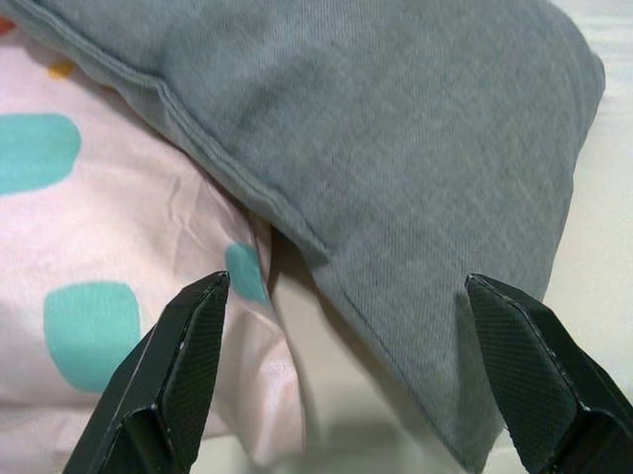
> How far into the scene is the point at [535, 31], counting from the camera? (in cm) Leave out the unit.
19
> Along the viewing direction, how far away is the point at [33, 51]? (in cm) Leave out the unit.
21
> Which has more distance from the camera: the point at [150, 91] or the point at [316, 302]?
point at [316, 302]
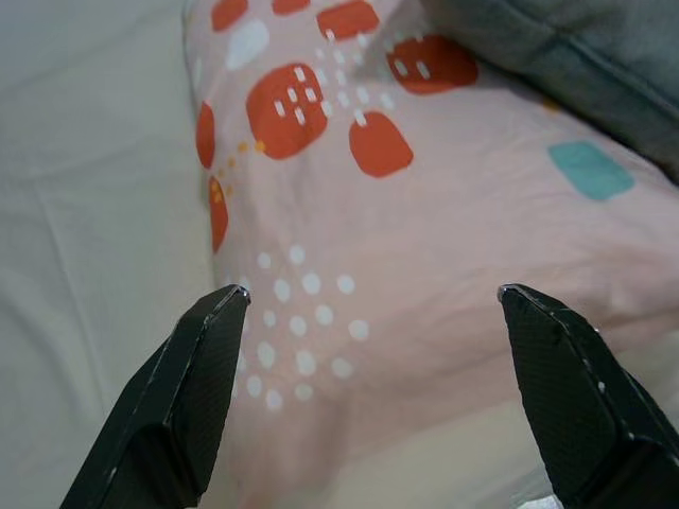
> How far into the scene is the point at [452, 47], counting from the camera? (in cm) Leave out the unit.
34
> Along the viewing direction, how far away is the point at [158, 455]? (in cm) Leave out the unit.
7
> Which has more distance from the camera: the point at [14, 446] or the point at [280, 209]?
point at [14, 446]
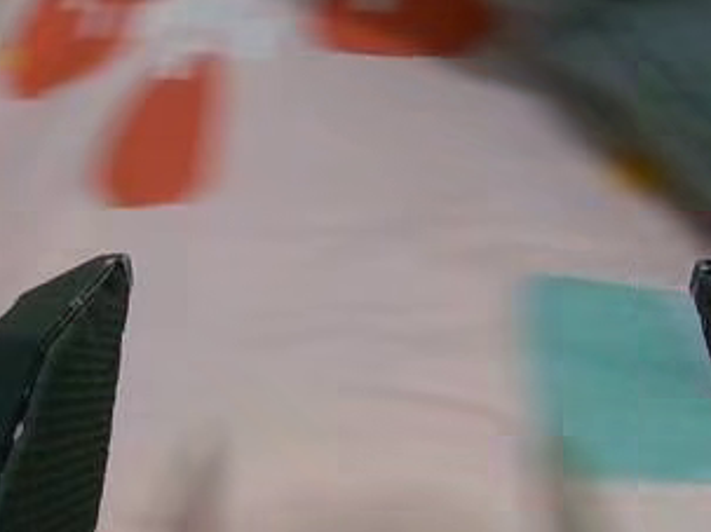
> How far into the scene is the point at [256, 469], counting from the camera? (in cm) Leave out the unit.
23
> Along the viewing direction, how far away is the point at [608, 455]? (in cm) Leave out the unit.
22
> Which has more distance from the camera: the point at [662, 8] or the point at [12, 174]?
point at [12, 174]
